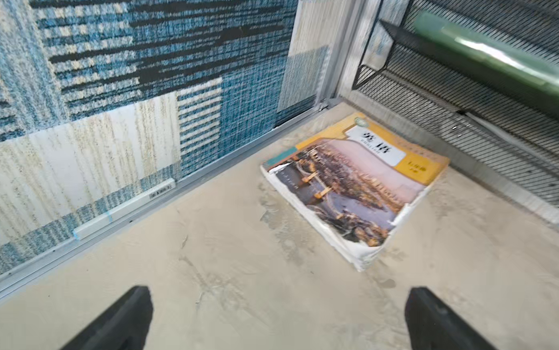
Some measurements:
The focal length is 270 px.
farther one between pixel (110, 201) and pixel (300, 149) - Pixel (300, 149).
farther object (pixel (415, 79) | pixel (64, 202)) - Pixel (415, 79).
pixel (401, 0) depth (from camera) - 39.6 cm.
